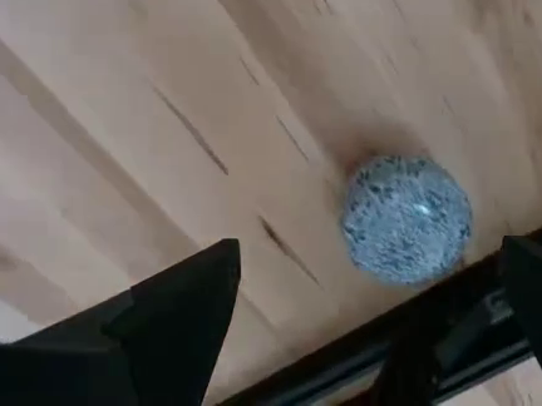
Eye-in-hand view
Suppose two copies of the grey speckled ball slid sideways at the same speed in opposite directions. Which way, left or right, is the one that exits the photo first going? Right
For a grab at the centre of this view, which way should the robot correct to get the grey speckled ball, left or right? Right
